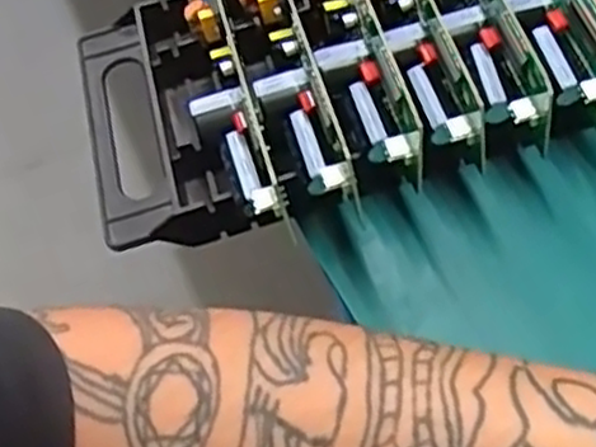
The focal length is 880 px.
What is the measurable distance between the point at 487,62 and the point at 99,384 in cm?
23.1

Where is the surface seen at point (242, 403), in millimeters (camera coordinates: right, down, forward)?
(-16, 53, 272)

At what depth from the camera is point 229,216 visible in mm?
420

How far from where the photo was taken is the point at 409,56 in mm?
412

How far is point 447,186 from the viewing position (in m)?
0.430

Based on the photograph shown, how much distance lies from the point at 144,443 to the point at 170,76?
0.256m

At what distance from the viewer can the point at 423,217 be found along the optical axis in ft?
1.393

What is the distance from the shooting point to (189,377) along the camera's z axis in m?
0.276

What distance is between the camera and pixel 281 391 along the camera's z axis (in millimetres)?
272

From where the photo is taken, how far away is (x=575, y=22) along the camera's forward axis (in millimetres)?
390

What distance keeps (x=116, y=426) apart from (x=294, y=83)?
0.186 meters

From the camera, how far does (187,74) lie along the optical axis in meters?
0.484

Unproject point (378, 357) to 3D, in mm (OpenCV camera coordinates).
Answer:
(25, 41, 279)

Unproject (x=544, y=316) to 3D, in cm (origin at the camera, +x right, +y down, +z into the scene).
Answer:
(11.9, 4.5, 42.2)

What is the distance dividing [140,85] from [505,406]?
0.991 ft

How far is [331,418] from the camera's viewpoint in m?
0.267

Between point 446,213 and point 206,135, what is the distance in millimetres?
121
